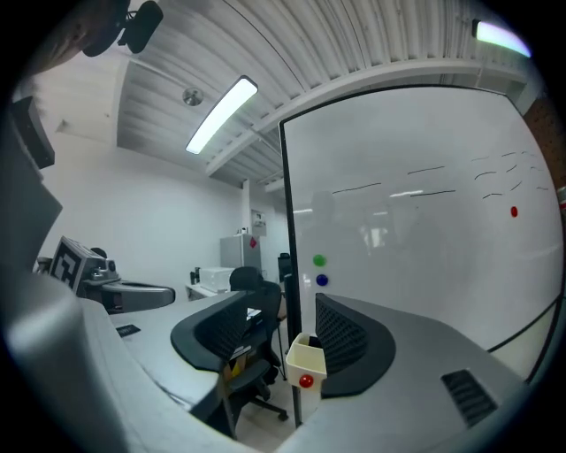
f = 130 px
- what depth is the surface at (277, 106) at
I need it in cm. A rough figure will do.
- 143 cm.
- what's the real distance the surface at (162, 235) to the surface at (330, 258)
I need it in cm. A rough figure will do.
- 243 cm.
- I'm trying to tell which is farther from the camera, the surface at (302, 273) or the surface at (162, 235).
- The surface at (162, 235).
